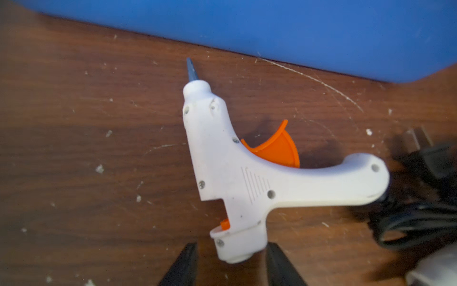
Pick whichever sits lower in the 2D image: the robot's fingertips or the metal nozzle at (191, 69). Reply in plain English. The robot's fingertips are lower in the 2D image.
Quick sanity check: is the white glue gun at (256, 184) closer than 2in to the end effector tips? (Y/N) Y
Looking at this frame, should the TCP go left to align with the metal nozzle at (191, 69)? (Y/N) Y
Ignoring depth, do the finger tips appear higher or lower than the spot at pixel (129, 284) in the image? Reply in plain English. In the image, the finger tips appear higher than the spot at pixel (129, 284).
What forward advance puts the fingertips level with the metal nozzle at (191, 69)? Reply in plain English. The metal nozzle at (191, 69) is 2.8in ahead.
